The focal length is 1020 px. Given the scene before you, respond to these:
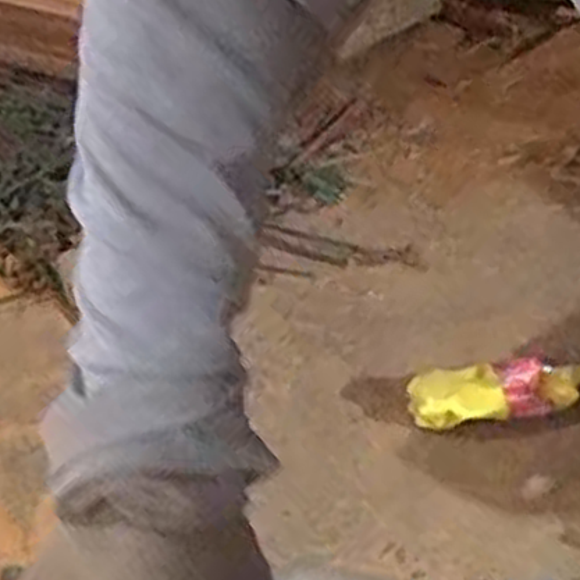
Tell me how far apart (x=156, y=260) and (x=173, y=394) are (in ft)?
0.169

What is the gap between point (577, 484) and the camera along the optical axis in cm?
160.2

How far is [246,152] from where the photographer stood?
38.4 centimetres

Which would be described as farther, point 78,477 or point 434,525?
point 434,525

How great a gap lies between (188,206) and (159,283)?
0.103ft

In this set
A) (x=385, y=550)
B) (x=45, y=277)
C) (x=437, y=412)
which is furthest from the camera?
(x=45, y=277)

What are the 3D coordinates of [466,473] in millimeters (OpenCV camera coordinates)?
(285, 296, 1639)

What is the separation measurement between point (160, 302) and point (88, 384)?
4.5cm

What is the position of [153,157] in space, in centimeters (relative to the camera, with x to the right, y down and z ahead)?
(-5.1, -5.0, 38.7)

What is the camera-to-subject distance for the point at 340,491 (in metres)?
1.665

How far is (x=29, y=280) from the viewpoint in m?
2.288

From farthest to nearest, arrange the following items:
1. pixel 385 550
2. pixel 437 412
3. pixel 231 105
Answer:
pixel 437 412, pixel 385 550, pixel 231 105

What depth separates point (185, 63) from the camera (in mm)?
376

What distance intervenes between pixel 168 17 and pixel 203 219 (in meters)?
0.076

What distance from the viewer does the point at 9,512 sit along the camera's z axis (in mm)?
1723

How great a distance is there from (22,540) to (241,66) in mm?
1448

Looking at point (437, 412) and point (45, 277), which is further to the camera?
point (45, 277)

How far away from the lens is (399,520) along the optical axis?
1.584 m

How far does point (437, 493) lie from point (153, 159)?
131.6 cm

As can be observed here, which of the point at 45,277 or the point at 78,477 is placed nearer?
the point at 78,477

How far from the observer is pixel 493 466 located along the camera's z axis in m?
1.642

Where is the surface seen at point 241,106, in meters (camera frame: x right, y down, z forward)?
(-0.018, -0.068, 0.381)

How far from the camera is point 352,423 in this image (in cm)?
179.5
